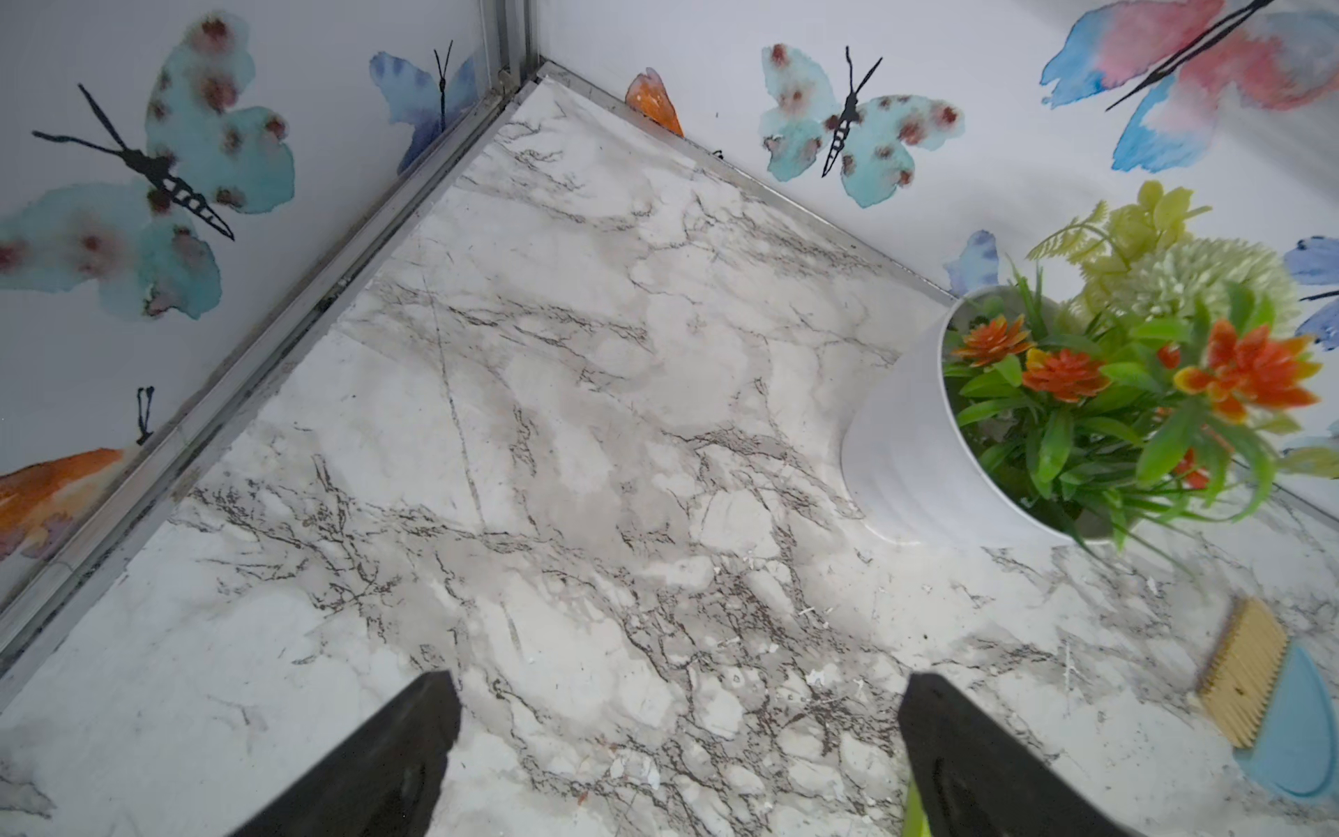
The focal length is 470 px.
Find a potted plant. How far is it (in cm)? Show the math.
Location: (1053, 425)
Opposite edges: (1001, 287), (1169, 525)
Span in pixels = √((1169 − 1001)² + (525 − 287)²) = 291 px
Real span ≈ 12.3 cm
Distance from the camera = focal length × real span ÷ span in pixels = 470 × 12.3 ÷ 291 = 19.9 cm
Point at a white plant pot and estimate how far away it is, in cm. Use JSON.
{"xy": [918, 483], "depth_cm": 24.4}
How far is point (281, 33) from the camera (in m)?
0.251
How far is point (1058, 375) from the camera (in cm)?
19.1
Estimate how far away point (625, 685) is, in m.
0.252
